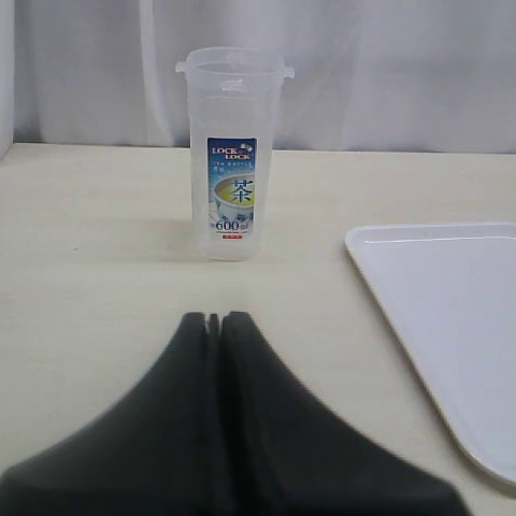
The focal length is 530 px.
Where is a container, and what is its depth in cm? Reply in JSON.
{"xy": [233, 83], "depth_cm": 38.0}
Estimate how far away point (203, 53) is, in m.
0.43
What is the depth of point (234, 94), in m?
0.38
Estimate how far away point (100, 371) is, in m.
0.36
